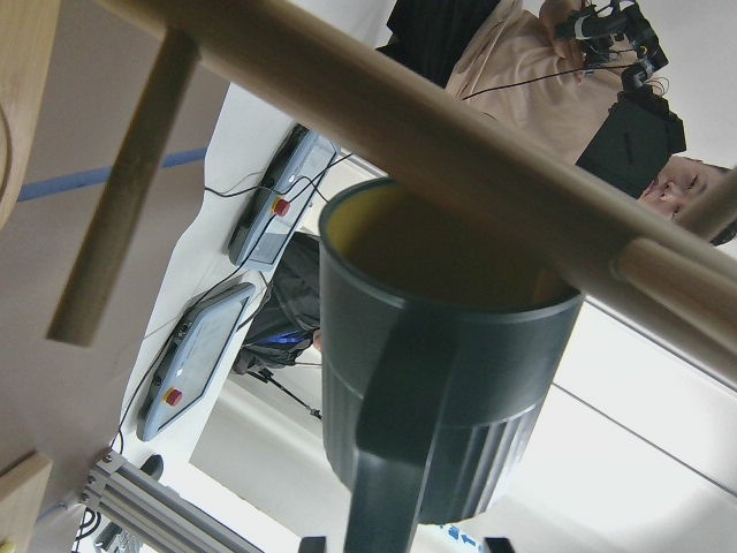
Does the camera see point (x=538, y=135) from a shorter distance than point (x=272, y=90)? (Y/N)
N

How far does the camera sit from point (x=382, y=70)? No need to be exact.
From the lens, point (x=382, y=70) is about 13 cm away.

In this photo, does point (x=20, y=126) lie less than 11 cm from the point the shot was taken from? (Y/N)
N

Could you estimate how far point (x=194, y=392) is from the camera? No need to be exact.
The scene depth at point (x=194, y=392) is 111 cm.

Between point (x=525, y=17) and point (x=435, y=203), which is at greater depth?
Of point (x=525, y=17) and point (x=435, y=203), the more distant from the viewpoint is point (x=525, y=17).

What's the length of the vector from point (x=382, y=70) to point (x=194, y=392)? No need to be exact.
The distance of point (x=382, y=70) from point (x=194, y=392) is about 109 cm.

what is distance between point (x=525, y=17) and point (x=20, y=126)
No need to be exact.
Going straight from point (x=525, y=17) to point (x=20, y=126) covers 118 cm.

